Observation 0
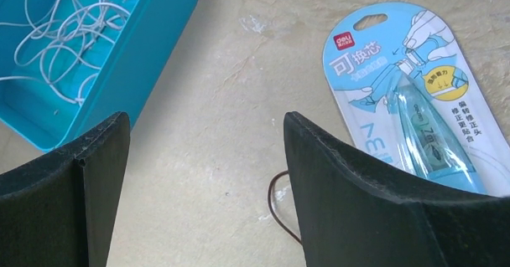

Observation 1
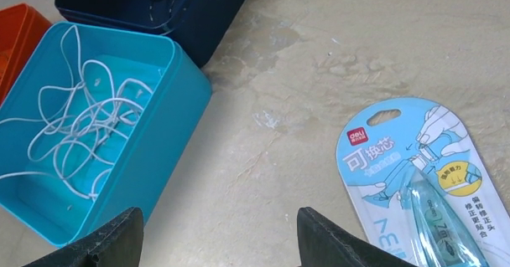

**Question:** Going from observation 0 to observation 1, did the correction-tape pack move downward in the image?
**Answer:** Yes

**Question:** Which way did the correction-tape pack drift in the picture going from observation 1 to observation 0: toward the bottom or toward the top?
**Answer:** Toward the top

